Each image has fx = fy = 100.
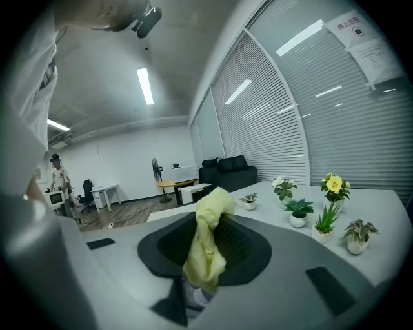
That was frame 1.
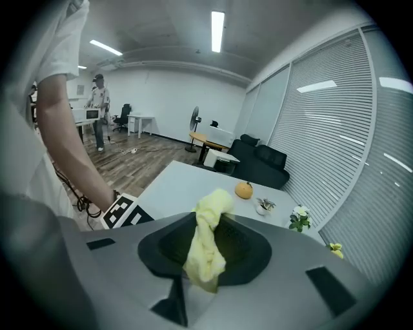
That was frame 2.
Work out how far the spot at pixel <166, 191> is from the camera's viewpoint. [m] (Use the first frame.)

3.31 m.

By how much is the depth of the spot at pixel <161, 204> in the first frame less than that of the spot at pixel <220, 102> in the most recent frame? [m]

0.49 m.

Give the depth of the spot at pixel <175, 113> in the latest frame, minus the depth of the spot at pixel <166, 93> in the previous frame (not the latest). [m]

0.88 m.

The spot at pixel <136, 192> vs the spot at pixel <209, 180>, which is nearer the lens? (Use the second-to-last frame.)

The spot at pixel <209, 180>.

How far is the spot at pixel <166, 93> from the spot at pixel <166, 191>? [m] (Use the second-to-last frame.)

3.24 m.

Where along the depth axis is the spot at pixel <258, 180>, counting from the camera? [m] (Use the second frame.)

0.89 m.

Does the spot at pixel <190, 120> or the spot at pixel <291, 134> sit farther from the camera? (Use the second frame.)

The spot at pixel <190, 120>.

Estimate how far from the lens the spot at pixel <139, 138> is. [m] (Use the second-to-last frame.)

3.21 m.

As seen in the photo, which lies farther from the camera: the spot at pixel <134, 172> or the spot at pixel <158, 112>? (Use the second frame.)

The spot at pixel <158, 112>.

